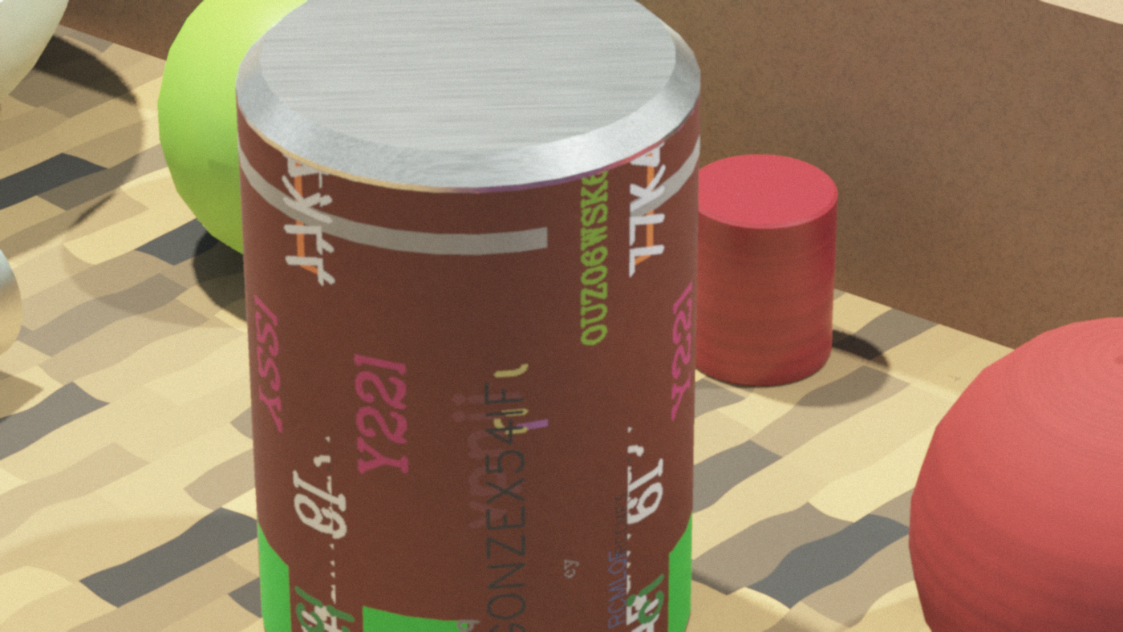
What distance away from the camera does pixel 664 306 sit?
0.613 m

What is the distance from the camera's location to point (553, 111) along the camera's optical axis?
1.954 ft

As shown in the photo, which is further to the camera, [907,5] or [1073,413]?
[907,5]

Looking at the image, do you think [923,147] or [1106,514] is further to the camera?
[923,147]

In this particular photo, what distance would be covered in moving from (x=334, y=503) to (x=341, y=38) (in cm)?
7.5

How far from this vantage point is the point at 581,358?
60.3 centimetres

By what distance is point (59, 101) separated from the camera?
0.838 meters

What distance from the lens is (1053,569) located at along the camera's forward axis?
59.8 centimetres

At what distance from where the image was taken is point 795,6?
0.744m

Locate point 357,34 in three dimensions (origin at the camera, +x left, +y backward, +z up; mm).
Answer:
(33, -618, 45)

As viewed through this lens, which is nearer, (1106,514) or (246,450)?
(1106,514)

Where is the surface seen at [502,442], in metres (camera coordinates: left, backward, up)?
(0.009, -0.606, -0.020)

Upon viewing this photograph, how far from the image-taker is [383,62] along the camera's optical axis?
61.0 cm

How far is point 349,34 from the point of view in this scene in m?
0.618

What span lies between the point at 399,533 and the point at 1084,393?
111 millimetres

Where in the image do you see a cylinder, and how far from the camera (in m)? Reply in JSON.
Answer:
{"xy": [764, 269], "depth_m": 0.722}

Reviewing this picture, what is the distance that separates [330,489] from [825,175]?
0.155 metres

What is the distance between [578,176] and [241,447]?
152mm
